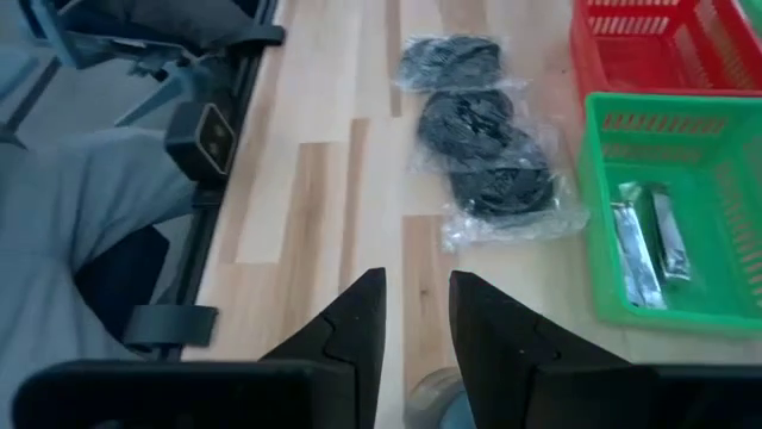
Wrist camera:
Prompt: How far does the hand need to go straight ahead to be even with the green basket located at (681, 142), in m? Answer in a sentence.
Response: In the pointing direction, the distance still to close between the jaws and the green basket located at (681, 142) is 0.177 m.

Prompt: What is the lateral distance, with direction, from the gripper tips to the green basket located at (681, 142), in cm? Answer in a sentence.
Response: Lining my fingers up with the green basket located at (681, 142) takes a sideways move of 20.2 cm right.

